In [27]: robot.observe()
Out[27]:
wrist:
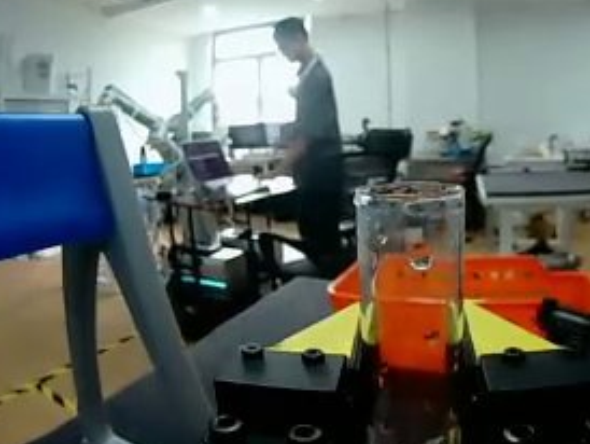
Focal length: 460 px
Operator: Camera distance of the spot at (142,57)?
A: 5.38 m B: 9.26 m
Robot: A
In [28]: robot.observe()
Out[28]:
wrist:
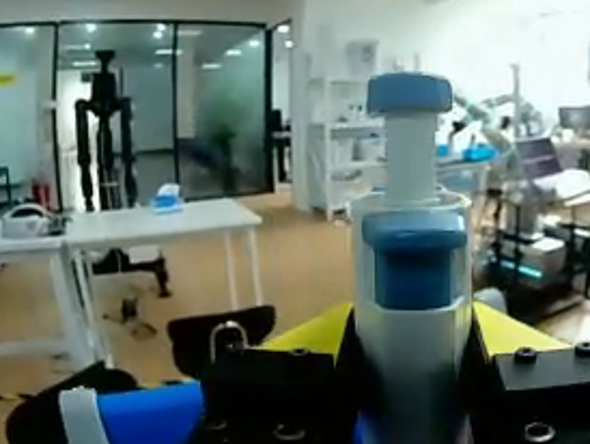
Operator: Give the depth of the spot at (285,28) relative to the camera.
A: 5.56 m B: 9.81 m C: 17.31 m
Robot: A
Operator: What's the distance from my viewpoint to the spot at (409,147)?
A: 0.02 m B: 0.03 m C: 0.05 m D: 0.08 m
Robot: D
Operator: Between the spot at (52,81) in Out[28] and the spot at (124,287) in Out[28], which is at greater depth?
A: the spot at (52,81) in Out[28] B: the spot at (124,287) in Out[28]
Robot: A
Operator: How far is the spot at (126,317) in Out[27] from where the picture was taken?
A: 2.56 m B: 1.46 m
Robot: A
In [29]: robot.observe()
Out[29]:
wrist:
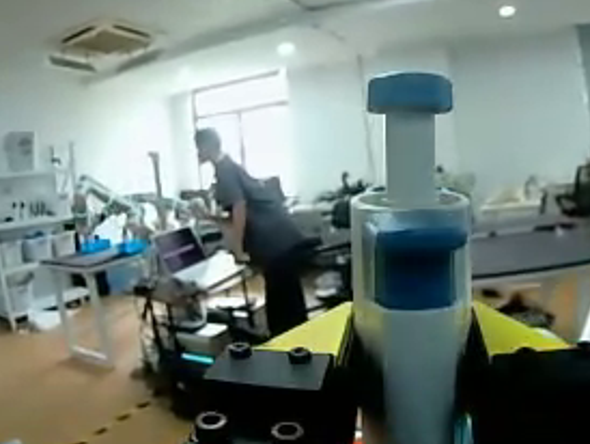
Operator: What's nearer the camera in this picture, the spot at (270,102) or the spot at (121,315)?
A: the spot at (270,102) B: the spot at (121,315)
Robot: B
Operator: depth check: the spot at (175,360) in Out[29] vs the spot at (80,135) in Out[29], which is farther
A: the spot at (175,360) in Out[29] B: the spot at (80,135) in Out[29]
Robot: B
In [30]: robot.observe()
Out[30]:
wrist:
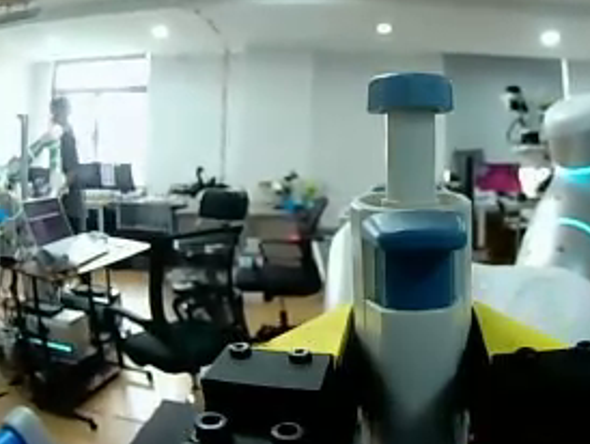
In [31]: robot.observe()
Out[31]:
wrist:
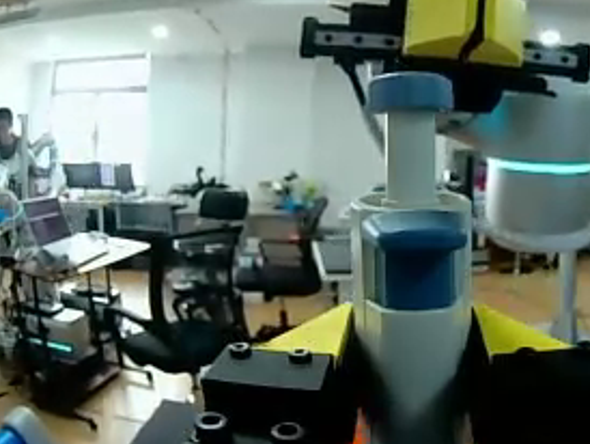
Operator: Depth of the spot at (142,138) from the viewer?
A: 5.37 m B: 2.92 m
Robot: A
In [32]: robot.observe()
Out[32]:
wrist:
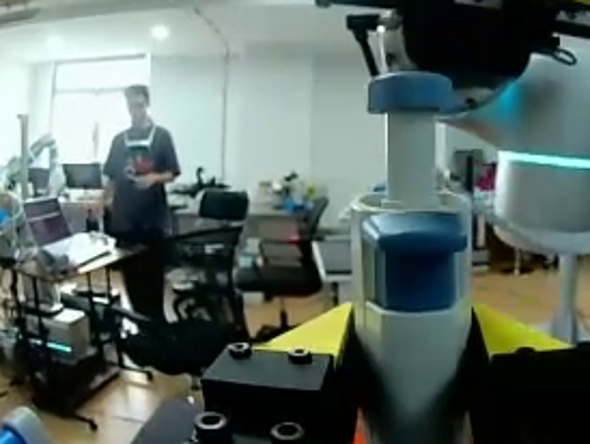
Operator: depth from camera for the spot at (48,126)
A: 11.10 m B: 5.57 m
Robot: B
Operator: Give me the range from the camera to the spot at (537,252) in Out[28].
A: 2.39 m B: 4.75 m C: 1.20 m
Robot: A
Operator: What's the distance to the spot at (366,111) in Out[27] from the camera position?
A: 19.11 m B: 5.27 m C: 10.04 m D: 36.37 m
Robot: B
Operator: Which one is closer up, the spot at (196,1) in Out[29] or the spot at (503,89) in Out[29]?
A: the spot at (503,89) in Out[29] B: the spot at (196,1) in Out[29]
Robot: B
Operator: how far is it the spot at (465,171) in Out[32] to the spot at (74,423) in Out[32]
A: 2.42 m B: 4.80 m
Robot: B
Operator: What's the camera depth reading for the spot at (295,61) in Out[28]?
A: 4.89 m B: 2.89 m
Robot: A
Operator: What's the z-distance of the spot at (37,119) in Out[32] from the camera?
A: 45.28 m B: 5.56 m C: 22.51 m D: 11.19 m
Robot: B
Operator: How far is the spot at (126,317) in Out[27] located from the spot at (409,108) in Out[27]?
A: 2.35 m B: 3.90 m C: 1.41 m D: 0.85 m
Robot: B
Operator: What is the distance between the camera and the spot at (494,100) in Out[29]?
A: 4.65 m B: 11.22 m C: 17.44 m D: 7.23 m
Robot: A
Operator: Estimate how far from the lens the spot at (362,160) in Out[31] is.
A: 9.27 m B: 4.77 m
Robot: B
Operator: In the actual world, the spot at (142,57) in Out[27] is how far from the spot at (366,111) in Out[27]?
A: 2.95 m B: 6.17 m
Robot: A
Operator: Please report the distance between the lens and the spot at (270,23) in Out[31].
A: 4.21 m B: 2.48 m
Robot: A
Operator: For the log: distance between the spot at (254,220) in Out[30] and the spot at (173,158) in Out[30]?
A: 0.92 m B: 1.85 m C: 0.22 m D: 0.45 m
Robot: B
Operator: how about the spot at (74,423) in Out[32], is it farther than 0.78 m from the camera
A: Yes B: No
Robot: A
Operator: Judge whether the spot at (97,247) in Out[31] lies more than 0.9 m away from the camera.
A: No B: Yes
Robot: B
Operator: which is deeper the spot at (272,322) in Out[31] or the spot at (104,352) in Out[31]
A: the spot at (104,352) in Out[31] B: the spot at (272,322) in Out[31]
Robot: B
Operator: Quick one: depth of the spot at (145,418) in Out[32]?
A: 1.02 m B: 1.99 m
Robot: B
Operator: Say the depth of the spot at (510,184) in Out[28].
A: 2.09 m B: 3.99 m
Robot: A
